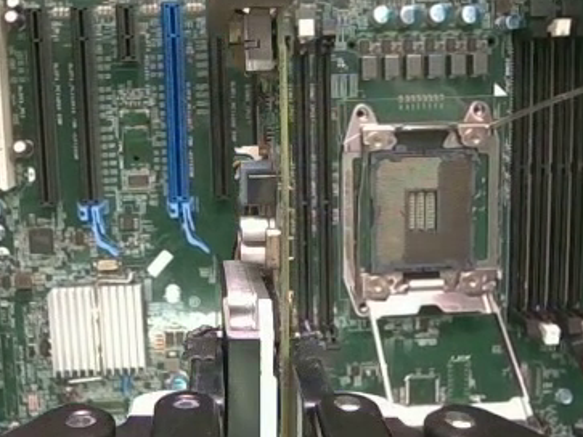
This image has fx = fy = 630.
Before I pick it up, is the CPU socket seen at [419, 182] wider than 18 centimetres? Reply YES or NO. NO.
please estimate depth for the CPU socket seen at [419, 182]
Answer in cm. 30
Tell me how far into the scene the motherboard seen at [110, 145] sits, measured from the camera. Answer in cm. 29
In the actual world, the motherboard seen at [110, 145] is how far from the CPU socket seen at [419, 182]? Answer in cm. 15
